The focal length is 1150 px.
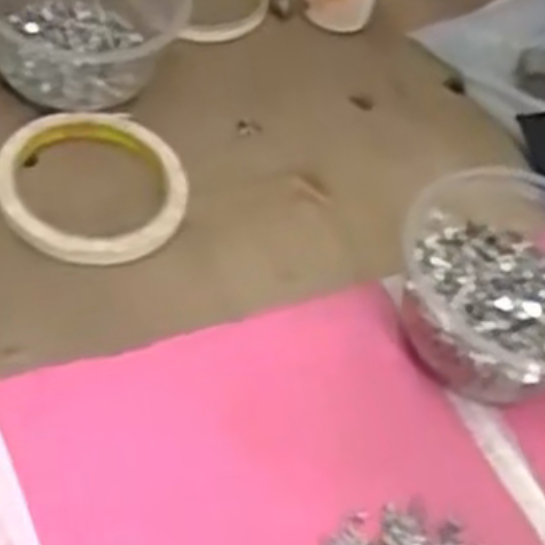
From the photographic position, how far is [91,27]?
2.122 feet

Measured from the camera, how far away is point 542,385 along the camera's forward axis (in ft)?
1.701

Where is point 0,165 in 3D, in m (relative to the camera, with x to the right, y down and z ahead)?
(-0.137, -0.054, 0.569)

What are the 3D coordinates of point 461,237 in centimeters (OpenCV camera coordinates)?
(9.2, -1.8, 56.8)

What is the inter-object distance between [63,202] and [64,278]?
4.4 cm

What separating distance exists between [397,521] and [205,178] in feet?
0.737

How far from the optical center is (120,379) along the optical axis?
1.680 feet

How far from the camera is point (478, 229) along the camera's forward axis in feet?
1.873

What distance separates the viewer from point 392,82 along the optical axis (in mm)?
694

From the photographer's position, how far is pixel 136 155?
0.610m

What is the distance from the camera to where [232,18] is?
69.6 centimetres

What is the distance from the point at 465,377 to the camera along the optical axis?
1.728 feet

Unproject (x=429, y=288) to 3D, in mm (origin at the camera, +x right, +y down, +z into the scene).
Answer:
(72, 7, 533)

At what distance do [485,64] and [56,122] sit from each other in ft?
0.943

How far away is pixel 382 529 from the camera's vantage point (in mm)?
493
